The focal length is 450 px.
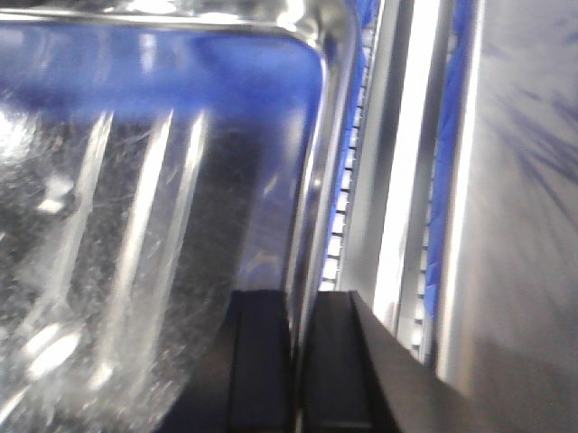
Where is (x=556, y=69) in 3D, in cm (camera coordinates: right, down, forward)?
(12.7, -6.4, 21.5)

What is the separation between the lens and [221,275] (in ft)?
0.743

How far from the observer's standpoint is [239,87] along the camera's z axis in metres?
0.255

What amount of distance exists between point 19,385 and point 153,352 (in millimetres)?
74

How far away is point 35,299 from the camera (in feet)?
0.748

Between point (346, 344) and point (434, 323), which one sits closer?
point (346, 344)

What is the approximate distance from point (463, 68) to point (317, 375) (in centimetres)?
18.9

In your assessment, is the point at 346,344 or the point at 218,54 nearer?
the point at 346,344

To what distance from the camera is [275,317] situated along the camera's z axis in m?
0.105

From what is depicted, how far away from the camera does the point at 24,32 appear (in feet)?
0.830

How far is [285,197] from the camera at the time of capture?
0.248m

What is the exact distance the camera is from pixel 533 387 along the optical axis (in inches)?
7.18

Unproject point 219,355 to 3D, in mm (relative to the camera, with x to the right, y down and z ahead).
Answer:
(-14, 32, 92)

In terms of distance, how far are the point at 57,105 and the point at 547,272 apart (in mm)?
263

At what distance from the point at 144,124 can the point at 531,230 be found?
0.669 feet

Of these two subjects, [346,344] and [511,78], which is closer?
[346,344]

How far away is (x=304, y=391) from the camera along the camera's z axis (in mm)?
87
